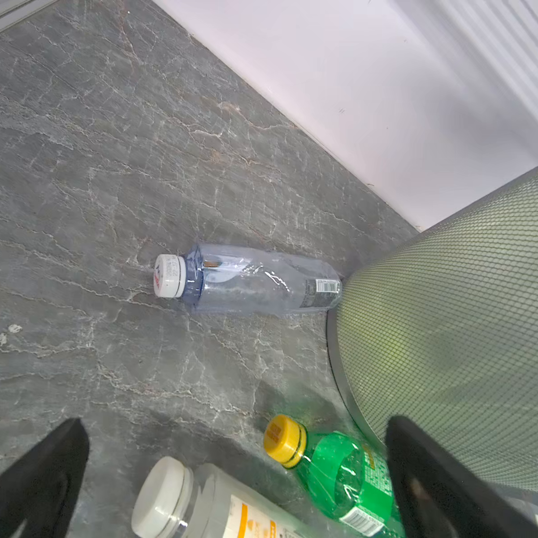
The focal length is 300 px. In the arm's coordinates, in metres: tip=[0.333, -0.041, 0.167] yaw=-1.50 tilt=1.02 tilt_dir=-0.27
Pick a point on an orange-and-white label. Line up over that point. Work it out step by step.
Orange-and-white label: at (249, 520)
Going straight down, the gripper lands at: (120, 435)
Error right in the image ≈ 0.070 m
Error up in the image ≈ -0.043 m
Image right, in the arm's axes = (cos(yaw), sin(yaw)) = (cos(-1.50), sin(-1.50)) = (0.071, -0.997)
Image up, in the arm's axes = (-sin(yaw), cos(yaw)) = (0.997, 0.071)
Move = error right × image right + error up × image up = 0.070 × (0.071, -0.997) + (-0.043) × (0.997, 0.071) = (-0.038, -0.073) m
Target = tip + move = (0.333, -0.041) + (-0.038, -0.073) = (0.295, -0.114) m
Distance to move = √((-0.038)² + (-0.073)²) = 0.082 m
Already lined up (within 0.02 m)? 0.082 ≥ 0.02, so no
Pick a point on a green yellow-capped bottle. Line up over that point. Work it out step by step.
Green yellow-capped bottle: at (342, 473)
Going straight down, the gripper lands at: (120, 435)
Error right in the image ≈ 0.153 m
Error up in the image ≈ -0.026 m
Image right, in the arm's axes = (cos(yaw), sin(yaw)) = (cos(-1.50), sin(-1.50)) = (0.071, -0.997)
Image up, in the arm's axes = (-sin(yaw), cos(yaw)) = (0.997, 0.071)
Move = error right × image right + error up × image up = 0.153 × (0.071, -0.997) + (-0.026) × (0.997, 0.071) = (-0.015, -0.154) m
Target = tip + move = (0.333, -0.041) + (-0.015, -0.154) = (0.318, -0.195) m
Distance to move = √((-0.015)² + (-0.154)²) = 0.155 m
Already lined up (within 0.02 m)? 0.155 ≥ 0.02, so no
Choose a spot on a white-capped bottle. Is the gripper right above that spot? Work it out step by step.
White-capped bottle: at (189, 505)
Going straight down, the gripper lands at: (120, 435)
Error right in the image ≈ 0.037 m
Error up in the image ≈ -0.036 m
Image right, in the arm's axes = (cos(yaw), sin(yaw)) = (cos(-1.50), sin(-1.50)) = (0.071, -0.997)
Image up, in the arm's axes = (-sin(yaw), cos(yaw)) = (0.997, 0.071)
Move = error right × image right + error up × image up = 0.037 × (0.071, -0.997) + (-0.036) × (0.997, 0.071) = (-0.033, -0.039) m
Target = tip + move = (0.333, -0.041) + (-0.033, -0.039) = (0.300, -0.080) m
Distance to move = √((-0.033)² + (-0.039)²) = 0.051 m
Lined up (within 0.02 m)? 0.051 ≥ 0.02, so no
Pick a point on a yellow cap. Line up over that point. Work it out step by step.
Yellow cap: at (285, 440)
Going straight down, the gripper lands at: (120, 435)
Error right in the image ≈ 0.109 m
Error up in the image ≈ -0.004 m
Image right, in the arm's axes = (cos(yaw), sin(yaw)) = (cos(-1.50), sin(-1.50)) = (0.071, -0.997)
Image up, in the arm's axes = (-sin(yaw), cos(yaw)) = (0.997, 0.071)
Move = error right × image right + error up × image up = 0.109 × (0.071, -0.997) + (-0.004) × (0.997, 0.071) = (0.004, -0.109) m
Target = tip + move = (0.333, -0.041) + (0.004, -0.109) = (0.337, -0.150) m
Distance to move = √(0.004² + (-0.109)²) = 0.109 m
Already lined up (within 0.02 m)? 0.109 ≥ 0.02, so no
